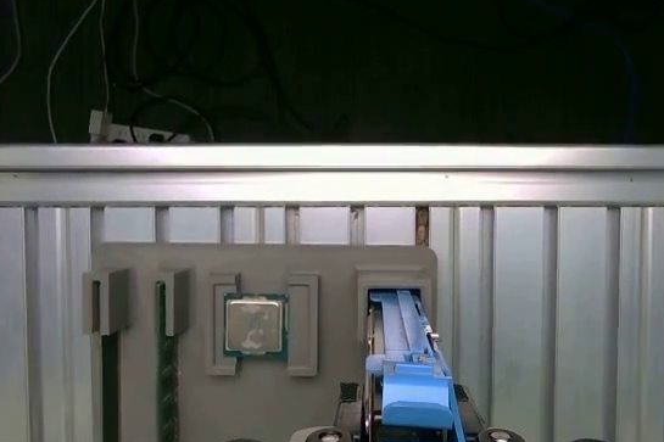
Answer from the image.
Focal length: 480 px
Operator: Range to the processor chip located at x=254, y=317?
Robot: 27.5 centimeters
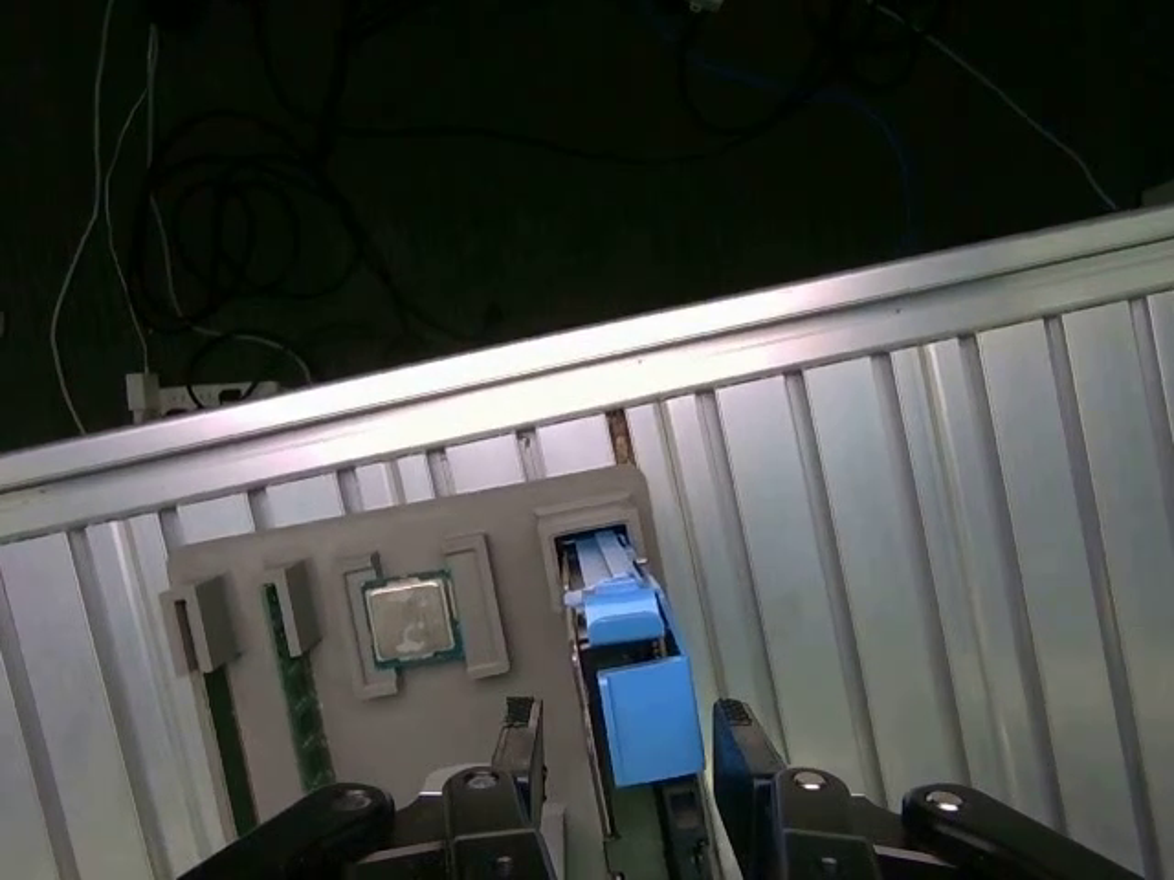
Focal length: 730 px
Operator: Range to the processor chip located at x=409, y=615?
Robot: 29.5 centimeters
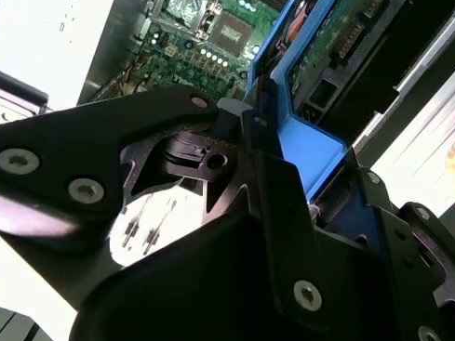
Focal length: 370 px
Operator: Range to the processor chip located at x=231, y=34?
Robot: 43.0 centimeters
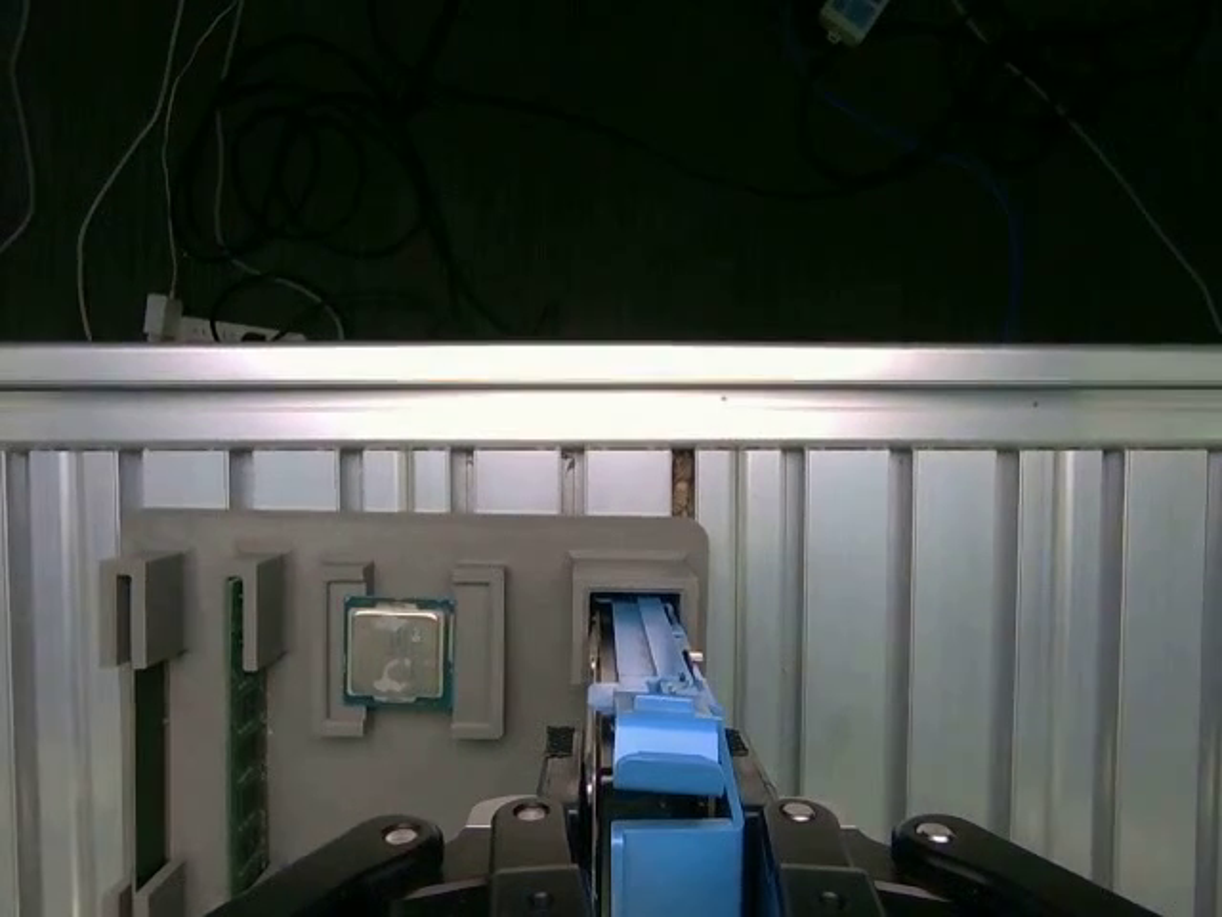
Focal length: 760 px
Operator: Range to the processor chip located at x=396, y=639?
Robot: 25.2 centimeters
